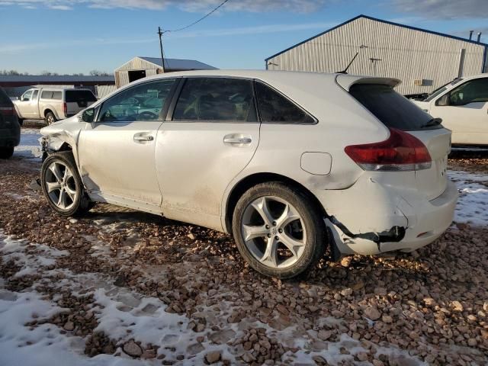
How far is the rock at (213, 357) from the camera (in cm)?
235.9
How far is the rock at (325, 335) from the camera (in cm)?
259.0
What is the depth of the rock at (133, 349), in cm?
242.7
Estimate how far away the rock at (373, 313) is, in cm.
282.7
